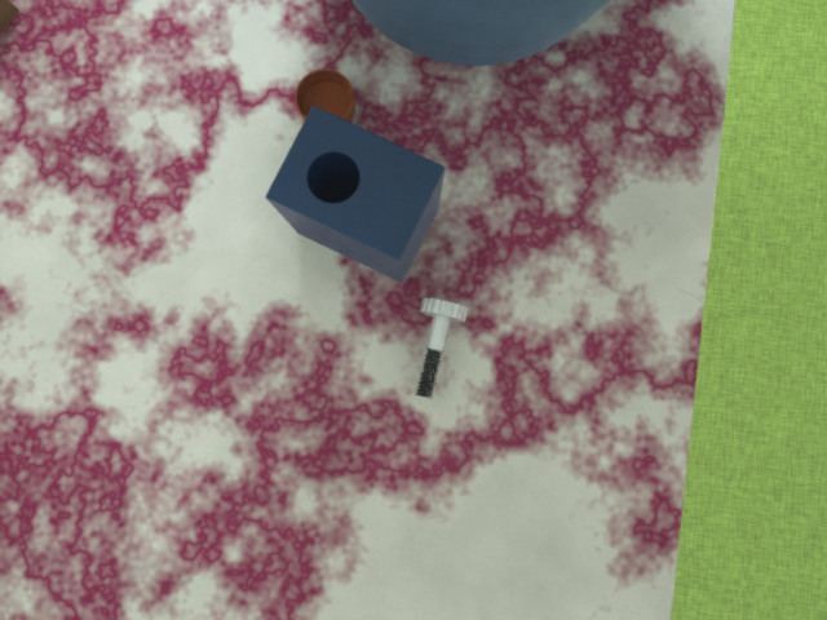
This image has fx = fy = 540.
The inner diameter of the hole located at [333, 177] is 2 centimeters.
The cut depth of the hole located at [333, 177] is 4 centimeters.
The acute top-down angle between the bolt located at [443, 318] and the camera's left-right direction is 76 degrees.
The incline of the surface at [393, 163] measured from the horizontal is 0 degrees.
